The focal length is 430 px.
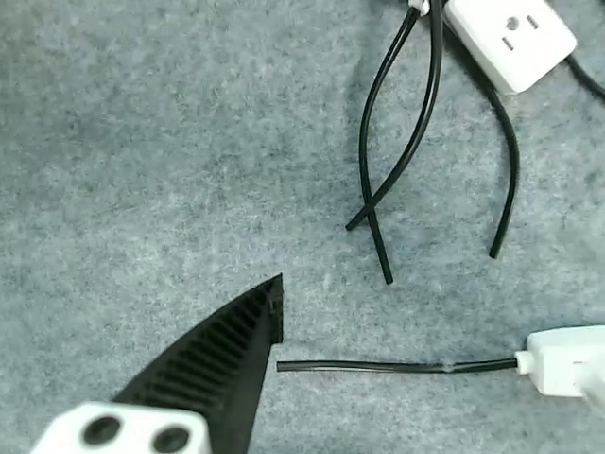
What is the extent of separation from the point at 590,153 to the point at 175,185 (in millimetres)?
200

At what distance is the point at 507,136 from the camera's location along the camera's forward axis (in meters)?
0.197

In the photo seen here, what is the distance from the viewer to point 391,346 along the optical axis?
0.233 metres

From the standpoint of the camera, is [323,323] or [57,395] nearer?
[323,323]

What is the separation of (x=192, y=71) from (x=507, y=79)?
0.462ft

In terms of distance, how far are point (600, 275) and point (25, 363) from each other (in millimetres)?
323

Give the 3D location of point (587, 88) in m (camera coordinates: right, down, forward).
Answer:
(0.128, -0.063, 0.191)

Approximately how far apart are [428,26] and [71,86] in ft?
0.568

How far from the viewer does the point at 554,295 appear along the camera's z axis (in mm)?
217

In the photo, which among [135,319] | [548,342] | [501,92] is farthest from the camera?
[135,319]

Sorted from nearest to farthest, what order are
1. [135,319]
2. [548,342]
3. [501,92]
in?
[501,92], [548,342], [135,319]

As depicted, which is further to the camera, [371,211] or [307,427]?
[307,427]

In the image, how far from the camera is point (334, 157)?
20.9cm

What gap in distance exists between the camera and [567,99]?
0.193 m

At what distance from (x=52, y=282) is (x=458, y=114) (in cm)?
23.2

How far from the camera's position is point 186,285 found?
23.4cm

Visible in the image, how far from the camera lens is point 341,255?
221 millimetres

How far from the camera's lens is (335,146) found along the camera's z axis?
208 mm

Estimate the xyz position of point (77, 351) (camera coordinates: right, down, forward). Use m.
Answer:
(-0.132, 0.072, 0.251)

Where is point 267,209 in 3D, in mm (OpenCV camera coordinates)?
(-18, -10, 218)

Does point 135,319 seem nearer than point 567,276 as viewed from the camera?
No

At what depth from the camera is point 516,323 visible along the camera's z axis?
0.730 ft
